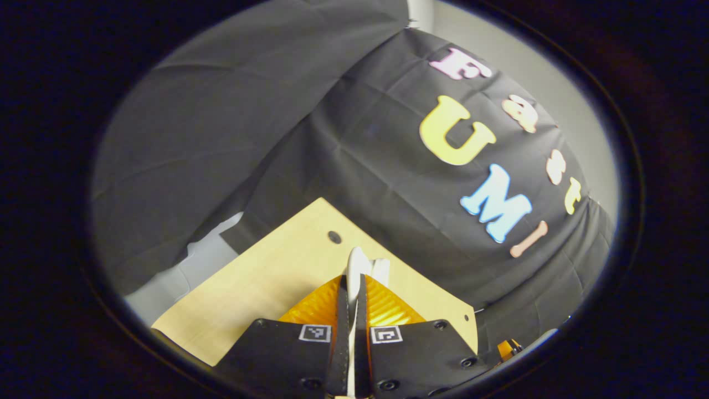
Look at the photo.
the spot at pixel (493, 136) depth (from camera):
70.6 cm.
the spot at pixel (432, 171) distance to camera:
86.6 cm.
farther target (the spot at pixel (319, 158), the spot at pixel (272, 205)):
The spot at pixel (272, 205).
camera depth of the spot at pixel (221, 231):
104.2 cm.
